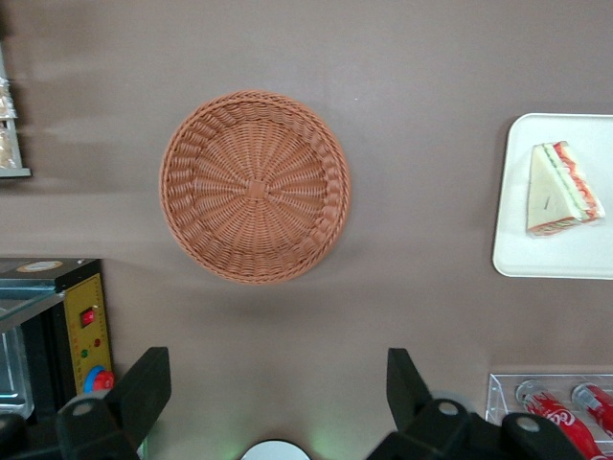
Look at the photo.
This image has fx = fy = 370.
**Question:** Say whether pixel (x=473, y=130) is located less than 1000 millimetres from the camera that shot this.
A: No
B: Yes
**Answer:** B

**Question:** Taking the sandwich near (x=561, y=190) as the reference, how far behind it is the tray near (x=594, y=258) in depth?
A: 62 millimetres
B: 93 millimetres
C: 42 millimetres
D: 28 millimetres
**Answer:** B

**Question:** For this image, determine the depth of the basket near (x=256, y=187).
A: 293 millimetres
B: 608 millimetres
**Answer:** B

